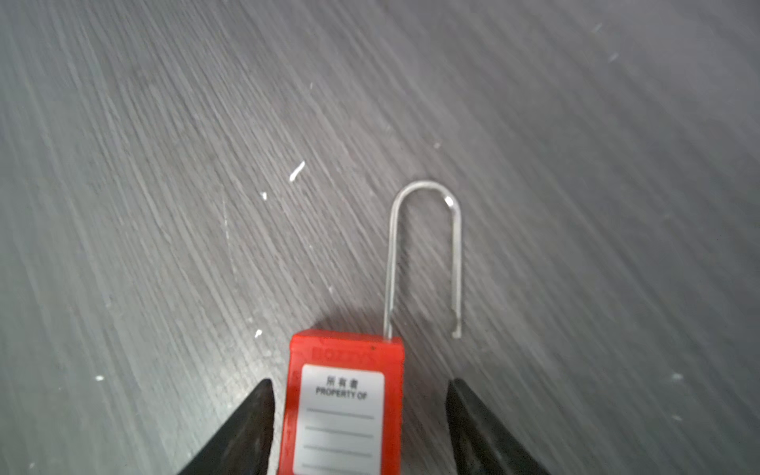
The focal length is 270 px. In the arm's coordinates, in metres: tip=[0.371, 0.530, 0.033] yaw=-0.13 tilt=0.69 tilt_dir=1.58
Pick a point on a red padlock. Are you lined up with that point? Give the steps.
Red padlock: at (341, 428)
Spot straight below the gripper: (360, 392)
Gap right in the picture ≈ -0.006 m
Gap up in the picture ≈ -0.009 m
Picture right, in the arm's axes = (cos(yaw), sin(yaw)) = (cos(-0.13), sin(-0.13)) = (0.992, -0.130)
Picture up, in the arm's axes = (-sin(yaw), cos(yaw)) = (0.130, 0.992)
Move = gap right · picture right + gap up · picture up = -0.006 · (0.992, -0.130) + (-0.009) · (0.130, 0.992) = (-0.007, -0.008) m
Target = tip + move = (0.371, 0.530) + (-0.007, -0.008) = (0.364, 0.522) m
Distance to move = √((-0.007)² + (-0.008)²) = 0.011 m
Lined up (within 0.02 m)? 0.011 < 0.02, so yes
